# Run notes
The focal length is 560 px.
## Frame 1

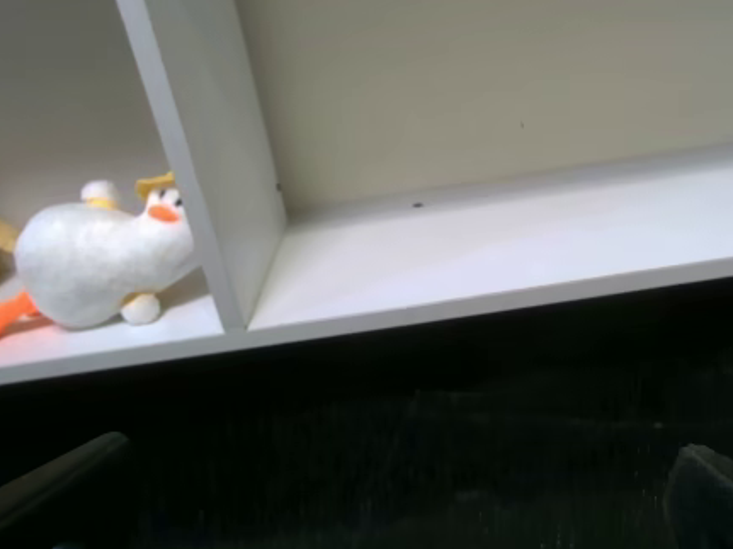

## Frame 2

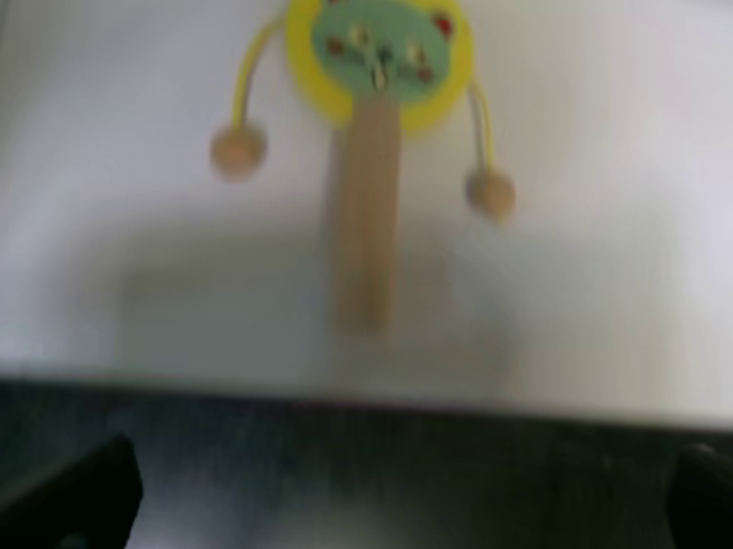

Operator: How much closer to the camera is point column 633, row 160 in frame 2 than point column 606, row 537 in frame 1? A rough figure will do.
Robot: 9cm
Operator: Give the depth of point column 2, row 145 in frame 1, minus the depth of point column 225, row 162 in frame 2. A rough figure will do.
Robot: 31cm
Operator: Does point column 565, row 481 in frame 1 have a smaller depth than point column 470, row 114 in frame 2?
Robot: No
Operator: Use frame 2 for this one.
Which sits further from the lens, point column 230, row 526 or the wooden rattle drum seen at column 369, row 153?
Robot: Point column 230, row 526
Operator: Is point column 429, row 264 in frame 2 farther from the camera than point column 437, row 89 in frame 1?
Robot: No
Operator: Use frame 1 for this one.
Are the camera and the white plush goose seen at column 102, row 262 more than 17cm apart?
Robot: Yes
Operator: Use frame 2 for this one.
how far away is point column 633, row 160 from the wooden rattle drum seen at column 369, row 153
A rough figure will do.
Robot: 9cm
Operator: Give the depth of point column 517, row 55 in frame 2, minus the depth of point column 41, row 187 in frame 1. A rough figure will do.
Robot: -30cm
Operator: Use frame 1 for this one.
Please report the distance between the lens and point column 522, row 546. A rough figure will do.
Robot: 27cm
